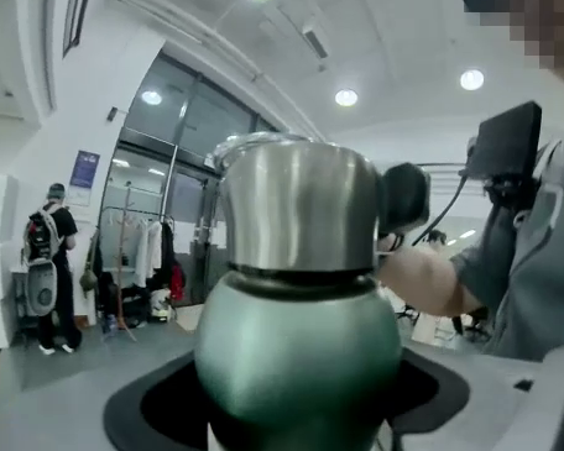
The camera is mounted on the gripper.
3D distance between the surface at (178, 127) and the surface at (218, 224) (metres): 1.94
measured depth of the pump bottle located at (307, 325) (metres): can't see any pump bottle
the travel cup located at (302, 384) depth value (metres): 0.06
